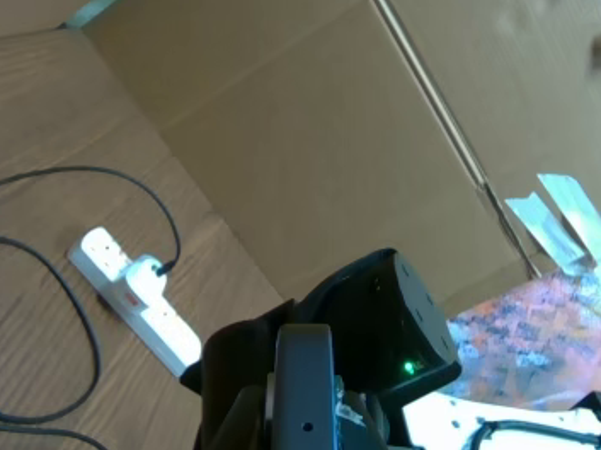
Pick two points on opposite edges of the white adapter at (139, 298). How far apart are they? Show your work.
True size ≈ 6.6 cm
Edges: (121, 316), (164, 276)
Size in pixels = sqrt((164 - 121)^2 + (316 - 276)^2) = 59 px
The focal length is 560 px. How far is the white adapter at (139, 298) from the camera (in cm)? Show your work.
Distance = focal length * true size / size in pixels = 560 * 6.6 / 59 = 62.6 cm
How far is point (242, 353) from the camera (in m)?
0.28
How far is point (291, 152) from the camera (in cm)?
97.3
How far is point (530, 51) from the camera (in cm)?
87.9
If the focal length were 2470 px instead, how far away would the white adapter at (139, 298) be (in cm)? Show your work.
Distance = focal length * true size / size in pixels = 2470 * 6.6 / 59 = 276.3 cm
